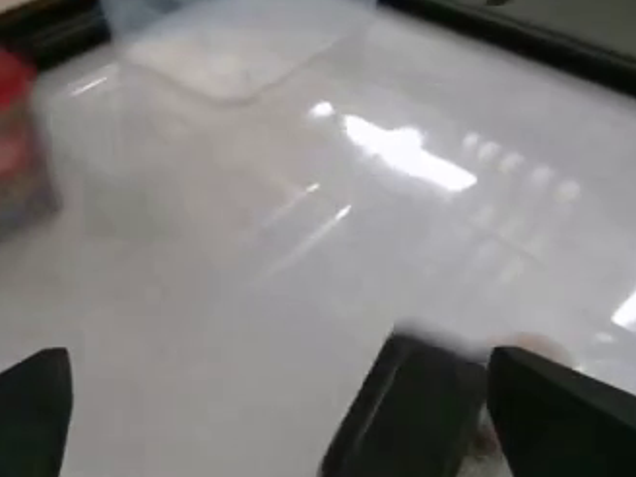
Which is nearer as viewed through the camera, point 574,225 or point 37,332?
point 37,332

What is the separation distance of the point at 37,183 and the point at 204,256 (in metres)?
0.096

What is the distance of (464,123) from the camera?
431 millimetres

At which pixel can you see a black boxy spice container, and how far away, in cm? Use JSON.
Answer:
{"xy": [396, 443], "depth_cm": 17.2}

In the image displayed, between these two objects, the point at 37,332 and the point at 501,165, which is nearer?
the point at 37,332

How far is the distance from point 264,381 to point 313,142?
180 millimetres

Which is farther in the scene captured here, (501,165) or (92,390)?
(501,165)

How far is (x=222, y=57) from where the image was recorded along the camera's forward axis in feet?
1.541

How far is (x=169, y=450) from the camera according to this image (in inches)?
9.57

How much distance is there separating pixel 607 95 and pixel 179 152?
11.65 inches

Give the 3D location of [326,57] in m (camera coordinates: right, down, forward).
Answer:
(0.004, -0.134, 0.481)

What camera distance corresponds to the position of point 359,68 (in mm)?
472

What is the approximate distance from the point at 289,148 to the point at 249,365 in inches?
6.44

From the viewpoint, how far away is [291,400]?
266 millimetres

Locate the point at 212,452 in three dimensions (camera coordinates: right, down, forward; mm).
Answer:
(-43, 85, 245)

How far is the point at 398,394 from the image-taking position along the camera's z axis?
0.182 m

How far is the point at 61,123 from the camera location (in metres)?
0.397

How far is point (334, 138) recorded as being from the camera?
406 mm
